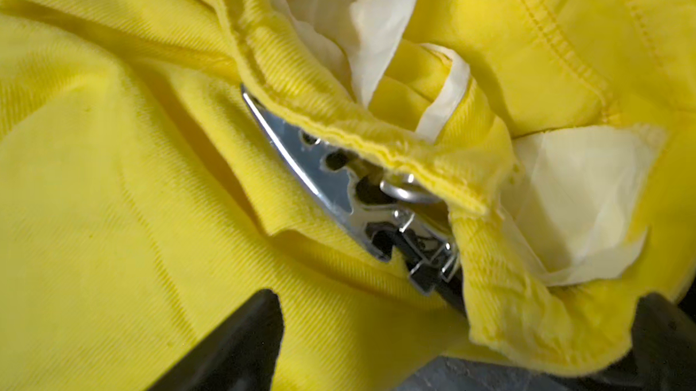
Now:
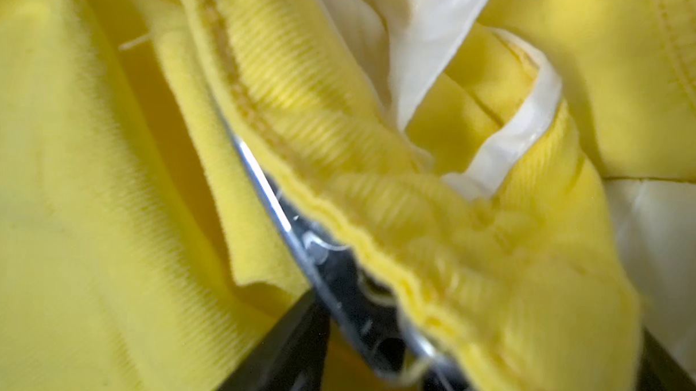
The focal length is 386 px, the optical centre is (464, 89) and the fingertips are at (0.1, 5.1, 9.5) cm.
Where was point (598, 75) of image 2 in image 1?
[500, 63]
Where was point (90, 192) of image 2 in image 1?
[160, 182]
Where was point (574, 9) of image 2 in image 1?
[474, 21]
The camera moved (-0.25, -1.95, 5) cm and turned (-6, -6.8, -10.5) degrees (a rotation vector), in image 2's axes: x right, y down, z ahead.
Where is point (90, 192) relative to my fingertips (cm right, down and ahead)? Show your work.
Same point in image 1: (160, 182)
Lens distortion: small
Without the rotation = (160, 182) rotated by (6, 6.8, 10.5) degrees = (224, 87)
Disparity in x = 224 − 90 = 134 px
Pixels from centre = 224 − 464 = -240 px
Depth = (focal length × move right − pixels from centre × move ahead) / disparity = (386 × (-0.25) − (-240) × 5) / 134 = (-96.5 − (-1200)) / 134 = 1103.5 / 134 = 8.2 cm
Right of the camera ≈ -8.0 cm
Down from the camera ≈ 2.0 cm
From the fingertips = (right, down, depth) − fingertips = (-8.0, 2.0, 8.2) − (0.1, 5.1, 9.5) = (-8.1, -3.1, -1.3) cm
Would closing now pinch that exact spot? no
